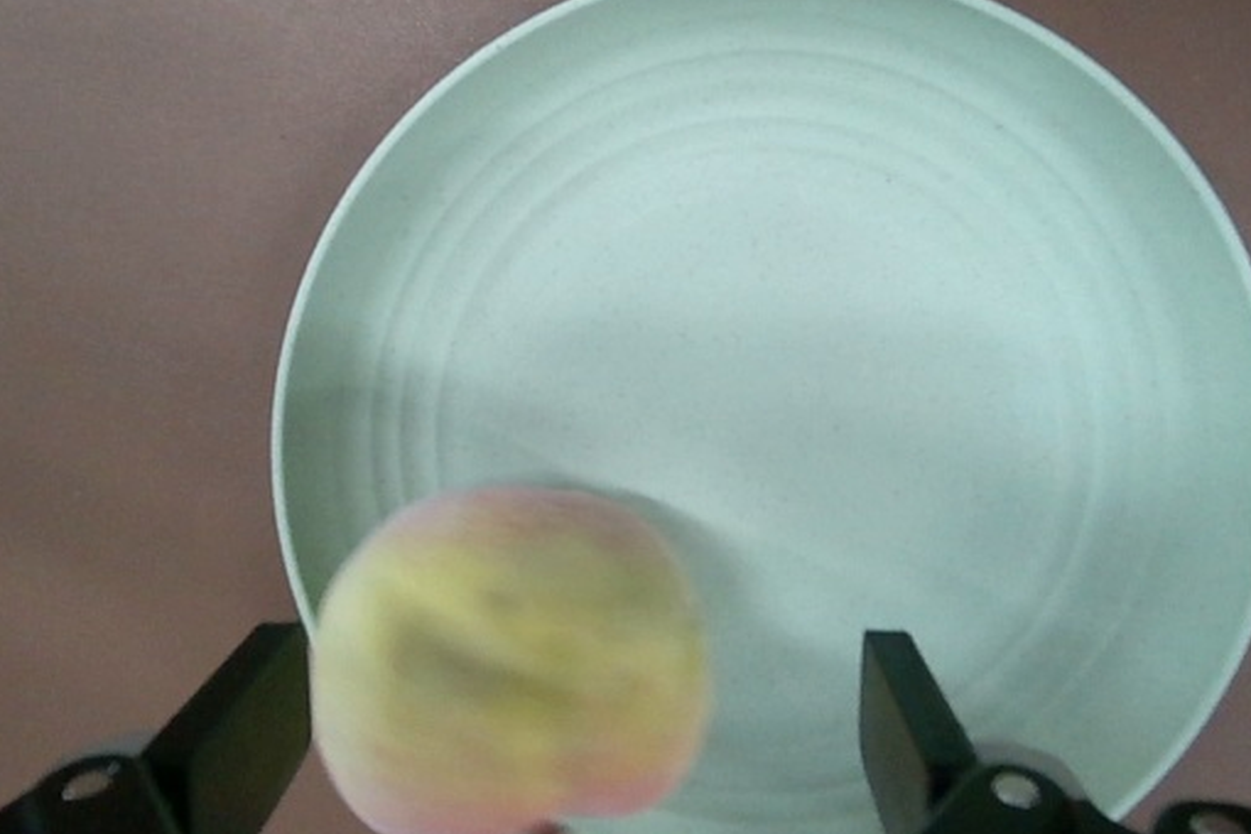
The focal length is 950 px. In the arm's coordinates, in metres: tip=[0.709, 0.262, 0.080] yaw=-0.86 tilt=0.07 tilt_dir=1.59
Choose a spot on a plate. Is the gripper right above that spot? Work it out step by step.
Plate: pixel (793, 253)
Spot straight below the gripper: (619, 552)
Gap right in the picture ≈ 0.042 m
Gap up in the picture ≈ 0.067 m
Picture right, in the arm's axes = (cos(yaw), sin(yaw)) = (cos(-0.86), sin(-0.86)) = (0.652, -0.758)
Picture up, in the arm's axes = (-sin(yaw), cos(yaw)) = (0.758, 0.652)
Move = gap right × picture right + gap up × picture up = 0.042 × (0.652, -0.758) + 0.067 × (0.758, 0.652) = (0.078, 0.012) m
New position = tip + move = (0.709, 0.262) + (0.078, 0.012) = (0.787, 0.274) m
Distance to move = √(0.078² + 0.012²) = 0.079 m
Lined up (within 0.02 m)? 0.079 ≥ 0.02, so no
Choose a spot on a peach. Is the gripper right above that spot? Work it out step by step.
Peach: pixel (511, 668)
Spot straight below the gripper: (619, 552)
Gap right in the picture ≈ -0.019 m
Gap up in the picture ≈ -0.014 m
Picture right, in the arm's axes = (cos(yaw), sin(yaw)) = (cos(-0.86), sin(-0.86)) = (0.652, -0.758)
Picture up, in the arm's axes = (-sin(yaw), cos(yaw)) = (0.758, 0.652)
Move = gap right × picture right + gap up × picture up = -0.019 × (0.652, -0.758) + (-0.014) × (0.758, 0.652) = (-0.023, 0.005) m
New position = tip + move = (0.709, 0.262) + (-0.023, 0.005) = (0.686, 0.267) m
Distance to move = √((-0.023)² + 0.005²) = 0.024 m
Lined up (within 0.02 m)? 0.024 ≥ 0.02, so no
